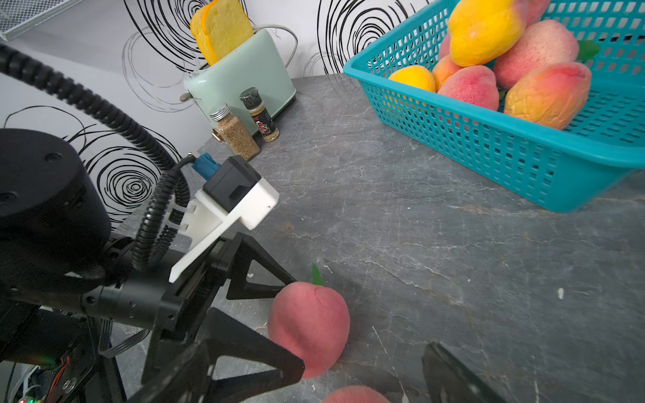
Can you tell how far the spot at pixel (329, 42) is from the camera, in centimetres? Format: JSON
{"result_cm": 63.0}
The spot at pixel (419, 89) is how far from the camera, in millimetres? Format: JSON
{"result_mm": 242}
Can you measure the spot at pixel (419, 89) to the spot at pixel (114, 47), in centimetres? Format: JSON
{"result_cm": 71.7}
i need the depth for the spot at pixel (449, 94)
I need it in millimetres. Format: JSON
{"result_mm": 279}
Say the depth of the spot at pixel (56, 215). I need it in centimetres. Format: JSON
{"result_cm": 11.3}
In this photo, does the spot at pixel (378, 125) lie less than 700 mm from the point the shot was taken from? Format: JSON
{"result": true}
